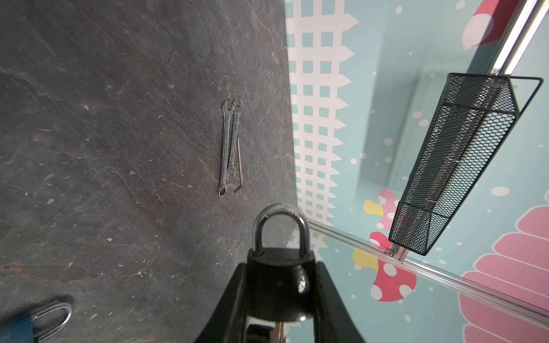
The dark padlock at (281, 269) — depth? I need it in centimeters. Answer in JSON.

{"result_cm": 8.4}

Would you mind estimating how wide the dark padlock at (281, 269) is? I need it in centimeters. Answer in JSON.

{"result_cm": 3.1}

